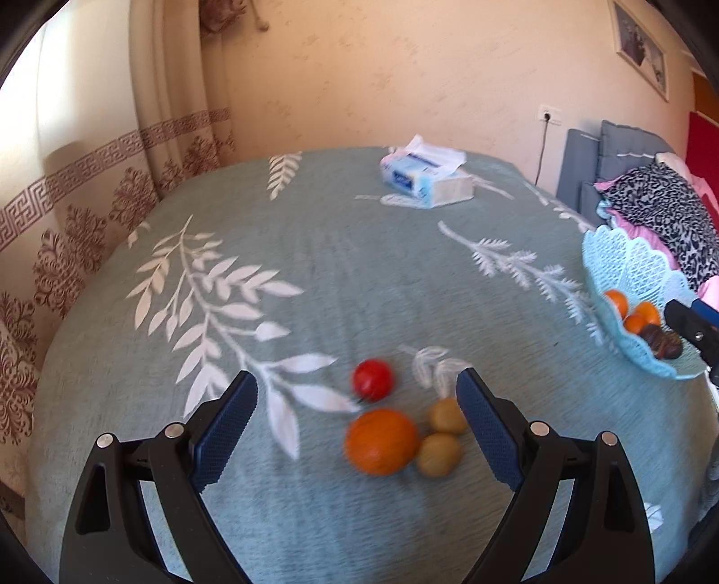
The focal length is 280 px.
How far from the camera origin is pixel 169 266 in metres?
0.274

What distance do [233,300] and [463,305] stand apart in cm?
20.8

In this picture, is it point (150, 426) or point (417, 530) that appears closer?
point (417, 530)

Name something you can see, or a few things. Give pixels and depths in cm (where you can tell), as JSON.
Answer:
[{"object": "red tomato", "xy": [373, 380], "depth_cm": 16.3}, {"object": "tissue box", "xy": [425, 177], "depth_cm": 34.2}, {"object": "curtain", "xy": [113, 179]}]

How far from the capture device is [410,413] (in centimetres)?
16.3

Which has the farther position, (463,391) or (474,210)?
(474,210)

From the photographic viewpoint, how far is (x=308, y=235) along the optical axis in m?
0.315

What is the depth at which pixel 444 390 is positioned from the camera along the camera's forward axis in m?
0.174

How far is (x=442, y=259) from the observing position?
0.278 meters

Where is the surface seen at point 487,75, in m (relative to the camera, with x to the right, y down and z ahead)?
(0.588, -0.994, 0.837)

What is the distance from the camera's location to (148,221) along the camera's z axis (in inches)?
14.47

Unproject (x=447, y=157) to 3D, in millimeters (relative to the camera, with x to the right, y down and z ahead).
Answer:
(136, -208, 358)

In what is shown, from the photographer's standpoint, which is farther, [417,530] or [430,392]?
[430,392]

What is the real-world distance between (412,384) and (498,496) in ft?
0.318

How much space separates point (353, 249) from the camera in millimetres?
293

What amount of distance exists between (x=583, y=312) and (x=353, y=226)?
28.2 centimetres

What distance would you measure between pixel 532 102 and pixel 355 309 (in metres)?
1.482

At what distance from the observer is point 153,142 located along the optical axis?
0.407 meters
